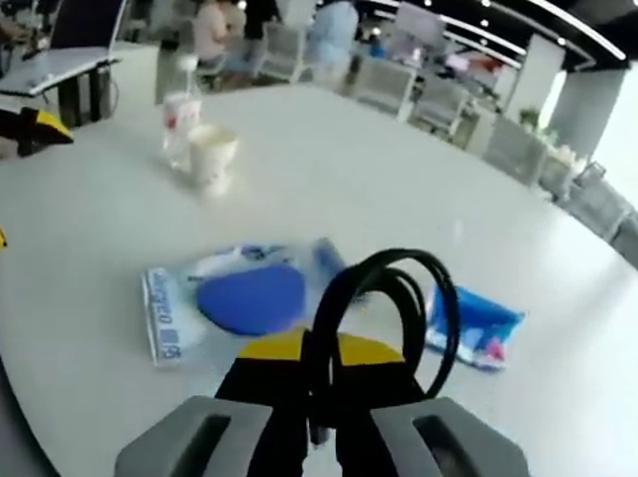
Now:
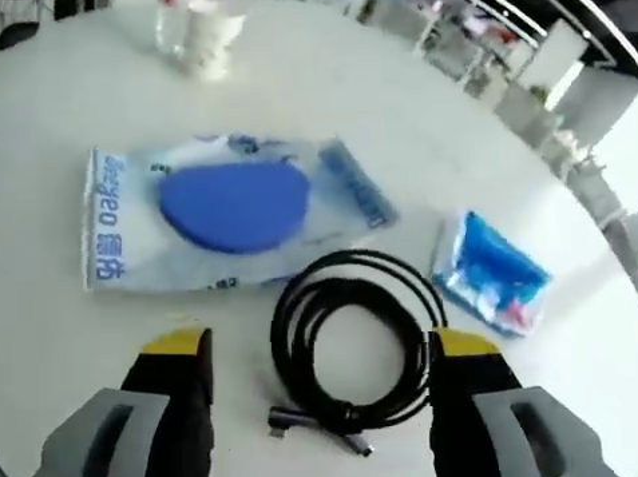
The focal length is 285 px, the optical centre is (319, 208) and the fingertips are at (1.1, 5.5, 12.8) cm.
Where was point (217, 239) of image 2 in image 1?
[243, 327]
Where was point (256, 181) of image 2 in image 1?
[265, 282]
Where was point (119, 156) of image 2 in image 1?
[161, 272]
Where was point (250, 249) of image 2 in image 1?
[268, 332]
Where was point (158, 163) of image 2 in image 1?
[192, 275]
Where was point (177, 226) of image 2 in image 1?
[213, 320]
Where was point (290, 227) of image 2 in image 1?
[295, 315]
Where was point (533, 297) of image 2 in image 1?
[509, 334]
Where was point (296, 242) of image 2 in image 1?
[300, 325]
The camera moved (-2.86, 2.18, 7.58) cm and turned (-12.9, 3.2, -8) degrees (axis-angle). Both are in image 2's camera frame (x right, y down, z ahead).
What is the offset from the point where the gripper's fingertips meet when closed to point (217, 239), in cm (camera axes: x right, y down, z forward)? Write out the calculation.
Match in image 1: (243, 327)
Lens distortion: too large to triangulate
Estimated depth ≈ 16.0 cm
Right of the camera ≈ -6.0 cm
Down from the camera ≈ 1.8 cm
From the fingertips = (right, down, depth) − fingertips = (-6.0, 1.8, 16.0) − (1.1, 5.5, 12.8) = (-7.1, -3.7, 3.2) cm
If I closed now, would that point be between the fingertips? no
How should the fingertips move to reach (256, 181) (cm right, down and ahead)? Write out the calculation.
Match in image 1: (265, 282)
Lens distortion: too large to triangulate
Estimated depth ≈ 20.1 cm
Right of the camera ≈ -4.6 cm
Down from the camera ≈ -2.0 cm
From the fingertips = (right, down, depth) − fingertips = (-4.6, -2.0, 20.1) − (1.1, 5.5, 12.8) = (-5.7, -7.5, 7.3) cm
If I closed now, would that point be between the fingertips? no
